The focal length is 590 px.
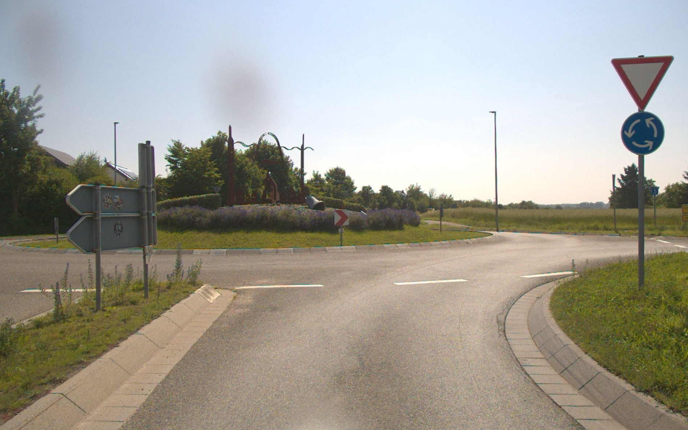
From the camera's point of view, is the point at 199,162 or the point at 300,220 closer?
the point at 300,220

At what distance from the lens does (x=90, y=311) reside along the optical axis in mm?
6802

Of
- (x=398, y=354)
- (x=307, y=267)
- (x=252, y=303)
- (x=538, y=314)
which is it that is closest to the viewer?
(x=398, y=354)

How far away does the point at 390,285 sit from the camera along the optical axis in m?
11.1

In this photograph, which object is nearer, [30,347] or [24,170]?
[30,347]

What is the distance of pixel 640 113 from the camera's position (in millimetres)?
8446

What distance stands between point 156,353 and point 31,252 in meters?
15.6

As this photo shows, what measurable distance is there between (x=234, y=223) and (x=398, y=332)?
51.8 ft

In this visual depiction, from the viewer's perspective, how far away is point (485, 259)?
15683 mm

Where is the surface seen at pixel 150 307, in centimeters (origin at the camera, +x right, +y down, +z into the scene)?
(-257, 117, 782)

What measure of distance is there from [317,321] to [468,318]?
210 centimetres

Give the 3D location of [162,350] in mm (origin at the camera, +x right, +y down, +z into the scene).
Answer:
(-1908, 1355, 6197)

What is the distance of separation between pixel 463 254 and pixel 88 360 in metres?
12.9

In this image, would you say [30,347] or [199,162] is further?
[199,162]

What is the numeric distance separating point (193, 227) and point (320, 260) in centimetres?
856

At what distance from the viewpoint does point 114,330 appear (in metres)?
6.29

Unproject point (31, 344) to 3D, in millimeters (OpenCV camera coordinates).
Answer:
(-3026, 1199, 5735)

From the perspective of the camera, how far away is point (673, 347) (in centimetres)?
540

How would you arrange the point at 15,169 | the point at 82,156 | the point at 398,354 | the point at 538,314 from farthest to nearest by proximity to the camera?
1. the point at 82,156
2. the point at 15,169
3. the point at 538,314
4. the point at 398,354

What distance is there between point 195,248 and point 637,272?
39.8ft

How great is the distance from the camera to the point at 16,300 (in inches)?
390

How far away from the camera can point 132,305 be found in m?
8.02

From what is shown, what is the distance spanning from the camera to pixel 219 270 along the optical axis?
1344 cm
